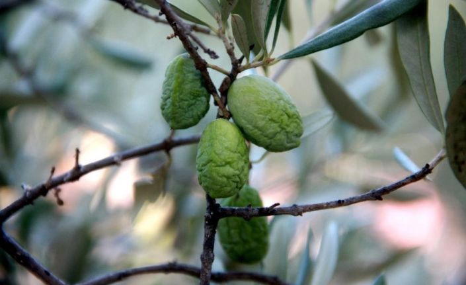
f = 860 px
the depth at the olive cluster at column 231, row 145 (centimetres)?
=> 22.8 cm.
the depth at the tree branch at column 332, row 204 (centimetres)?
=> 23.2 cm.
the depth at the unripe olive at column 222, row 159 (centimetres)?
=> 22.7 cm.
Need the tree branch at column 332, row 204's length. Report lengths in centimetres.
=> 6.4 cm.
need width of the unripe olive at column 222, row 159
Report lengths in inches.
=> 0.6 in.
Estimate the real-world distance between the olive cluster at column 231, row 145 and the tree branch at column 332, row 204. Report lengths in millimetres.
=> 32 mm.
